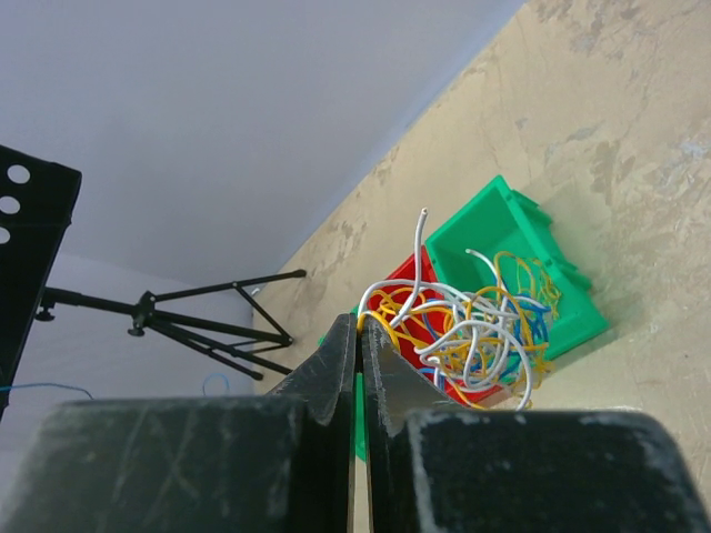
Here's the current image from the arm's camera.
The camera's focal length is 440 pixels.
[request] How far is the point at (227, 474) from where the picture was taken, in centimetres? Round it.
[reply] It's roughly 3 cm from the lens.
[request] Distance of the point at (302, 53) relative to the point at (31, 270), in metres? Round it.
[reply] Approximately 0.49 m.
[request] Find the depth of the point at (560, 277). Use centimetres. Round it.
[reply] 38 cm, roughly.
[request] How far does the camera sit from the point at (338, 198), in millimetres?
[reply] About 893 mm.
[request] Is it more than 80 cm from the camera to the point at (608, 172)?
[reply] no
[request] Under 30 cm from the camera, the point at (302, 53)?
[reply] no
